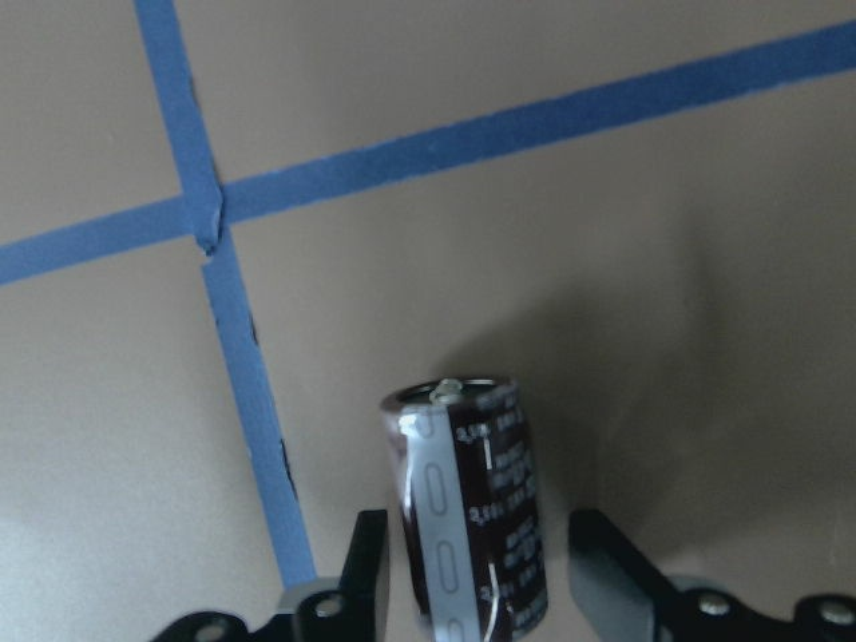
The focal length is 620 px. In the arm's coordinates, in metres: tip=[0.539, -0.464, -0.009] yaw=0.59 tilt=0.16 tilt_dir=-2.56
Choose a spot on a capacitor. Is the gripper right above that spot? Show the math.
Capacitor: pixel (459, 431)
Spot straight below the gripper: (479, 545)
Error right in the image ≈ 0.000 m
Error up in the image ≈ 0.041 m
Image right, in the arm's axes = (cos(yaw), sin(yaw)) = (cos(0.59), sin(0.59)) = (0.831, 0.556)
Image up, in the arm's axes = (-sin(yaw), cos(yaw)) = (-0.556, 0.831)
Move = error right · image right + error up · image up = 0.000 · (0.831, 0.556) + 0.041 · (-0.556, 0.831) = (-0.023, 0.034) m
Target = tip + move = (0.539, -0.464) + (-0.023, 0.034) = (0.516, -0.430) m
Length of the move = √((-0.023)² + 0.034²) = 0.041 m
Lined up (within 0.02 m)? 0.041 ≥ 0.02, so no
